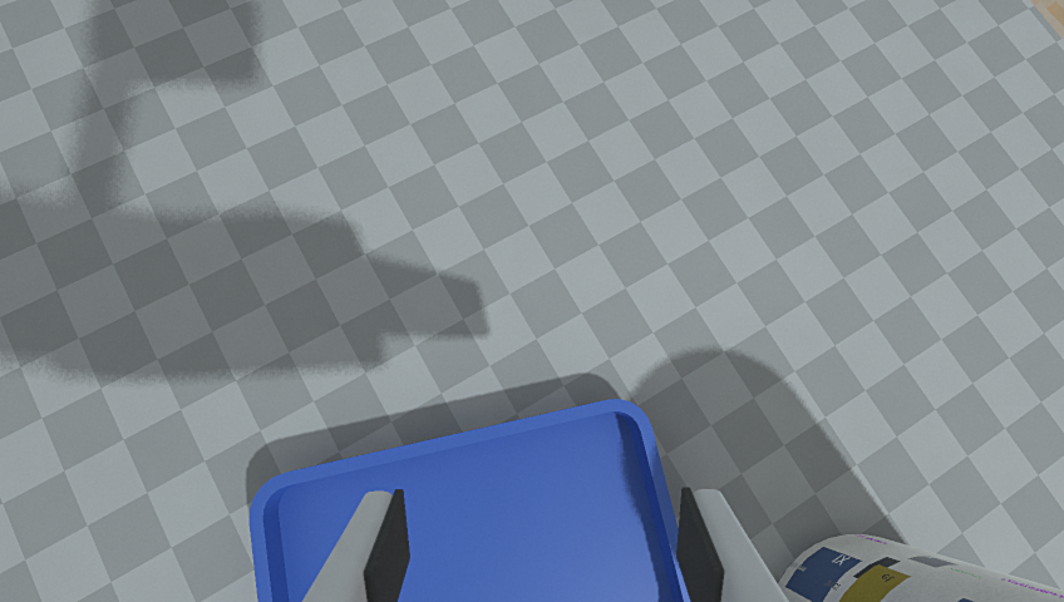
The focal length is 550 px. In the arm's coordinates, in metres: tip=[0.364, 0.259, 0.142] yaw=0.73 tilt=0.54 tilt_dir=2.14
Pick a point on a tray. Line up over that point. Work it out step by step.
Tray: pixel (493, 513)
Going straight down, the gripper lands at: (518, 479)
Error right in the image ≈ -0.009 m
Error up in the image ≈ -0.011 m
Image right, in the arm's axes = (cos(yaw), sin(yaw)) = (cos(0.73), sin(0.73)) = (0.745, 0.667)
Image up, in the arm's axes = (-sin(yaw), cos(yaw)) = (-0.667, 0.745)
Move = error right · image right + error up · image up = -0.009 · (0.745, 0.667) + (-0.011) · (-0.667, 0.745) = (0.001, -0.014) m
New position = tip + move = (0.364, 0.259) + (0.001, -0.014) = (0.365, 0.245) m
Length of the move = √(0.001² + (-0.014)²) = 0.014 m
Lined up before moving (within 0.02 m)? 0.014 < 0.02, so yes
